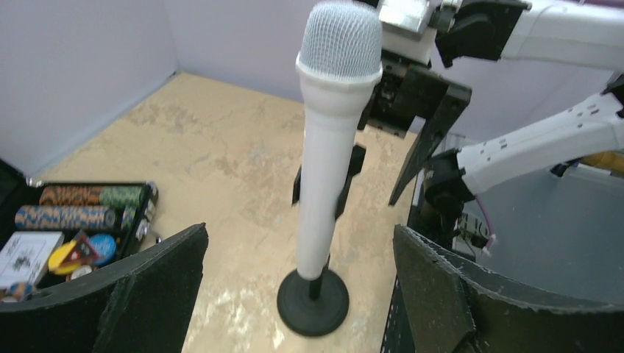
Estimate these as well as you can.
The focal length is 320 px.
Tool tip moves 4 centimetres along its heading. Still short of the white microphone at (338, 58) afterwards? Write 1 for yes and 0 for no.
1
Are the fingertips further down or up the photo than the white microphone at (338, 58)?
The fingertips are further down in the photo.
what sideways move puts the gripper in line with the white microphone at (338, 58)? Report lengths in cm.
Looks like 2.0 centimetres to the right.
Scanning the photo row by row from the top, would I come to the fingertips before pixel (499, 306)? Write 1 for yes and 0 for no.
1.
